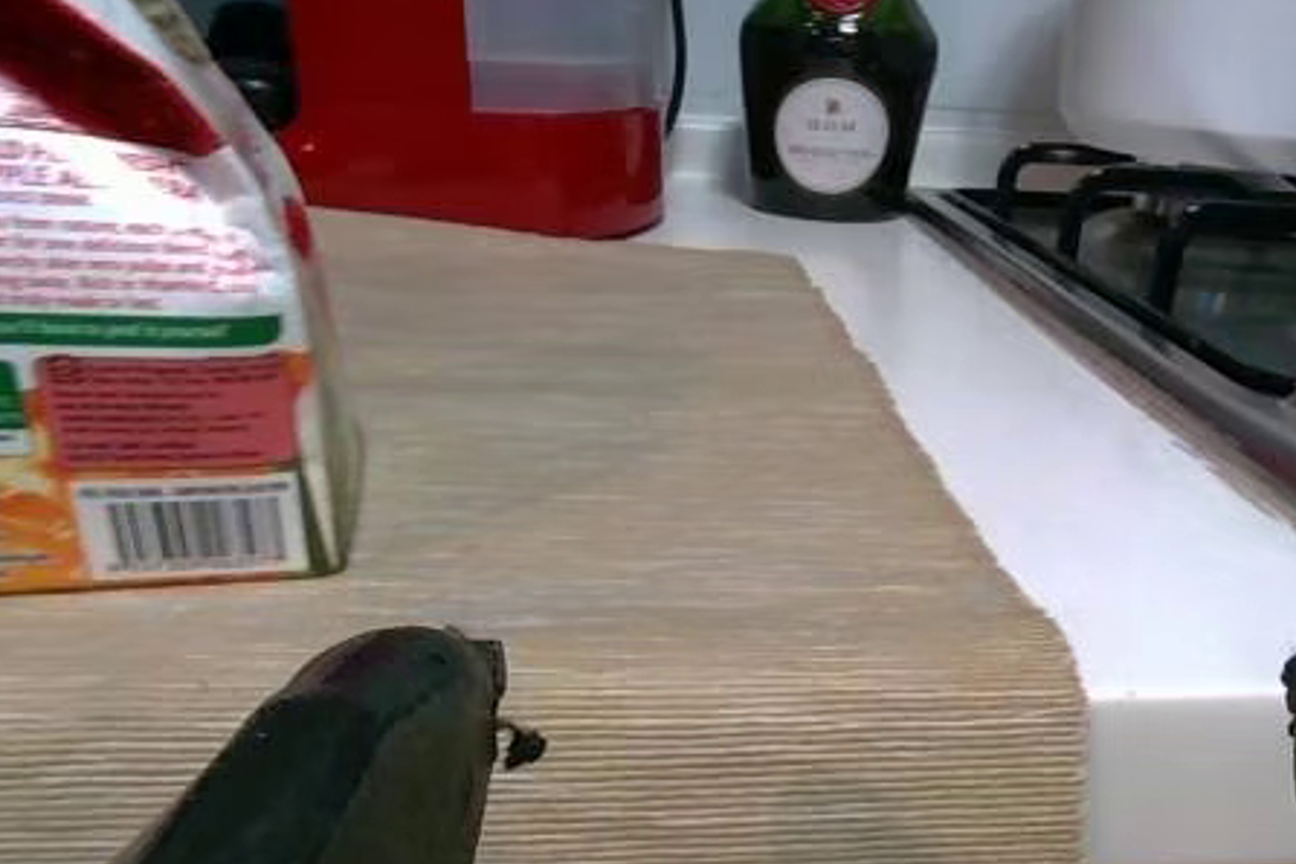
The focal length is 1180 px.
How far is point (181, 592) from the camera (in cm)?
17.8
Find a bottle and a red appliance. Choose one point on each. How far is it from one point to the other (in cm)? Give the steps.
Bottle: at (842, 50), depth: about 55.1 cm
Red appliance: at (474, 13), depth: about 43.1 cm
Offset across the image: about 14.4 cm
Depth offset = 55.1 - 43.1 = 12.0 cm
Total distance = sqrt(offset across the image^2 + depth offset^2) = sqrt(14.4^2 + 12.0^2) = 18.7 cm
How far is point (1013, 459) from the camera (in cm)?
27.2
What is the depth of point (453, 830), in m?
0.088
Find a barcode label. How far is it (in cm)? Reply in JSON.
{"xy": [178, 526], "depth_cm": 17.4}
